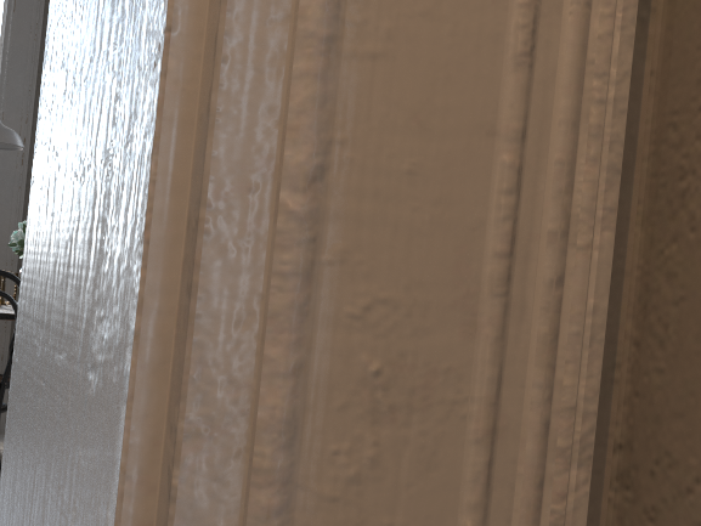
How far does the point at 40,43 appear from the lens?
5774mm

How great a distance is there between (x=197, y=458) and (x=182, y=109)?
0.14m

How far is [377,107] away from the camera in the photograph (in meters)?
0.45

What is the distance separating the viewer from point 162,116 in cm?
44

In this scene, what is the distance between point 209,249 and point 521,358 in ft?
0.50

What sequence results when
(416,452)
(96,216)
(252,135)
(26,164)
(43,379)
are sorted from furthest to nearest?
(26,164), (43,379), (96,216), (416,452), (252,135)

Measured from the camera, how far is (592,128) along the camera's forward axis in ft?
1.61

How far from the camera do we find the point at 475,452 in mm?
475

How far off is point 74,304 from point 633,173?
30 centimetres

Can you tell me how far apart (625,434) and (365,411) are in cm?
16

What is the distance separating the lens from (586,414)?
0.49 metres

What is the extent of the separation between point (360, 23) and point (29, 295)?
37 cm

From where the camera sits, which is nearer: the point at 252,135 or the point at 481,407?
the point at 252,135

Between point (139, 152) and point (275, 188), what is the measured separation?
0.07m

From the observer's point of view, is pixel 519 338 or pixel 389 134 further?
pixel 519 338

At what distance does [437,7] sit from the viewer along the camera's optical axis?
46cm

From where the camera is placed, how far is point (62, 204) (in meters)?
0.64

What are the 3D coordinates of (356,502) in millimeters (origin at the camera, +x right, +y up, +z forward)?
(2, -101, 454)

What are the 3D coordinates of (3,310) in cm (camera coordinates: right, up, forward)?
(-151, -21, 461)

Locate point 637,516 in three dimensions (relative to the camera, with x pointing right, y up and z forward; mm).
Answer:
(139, -123, 531)

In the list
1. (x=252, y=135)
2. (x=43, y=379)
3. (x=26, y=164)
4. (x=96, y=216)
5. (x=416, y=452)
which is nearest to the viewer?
(x=252, y=135)

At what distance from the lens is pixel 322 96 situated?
1.43ft
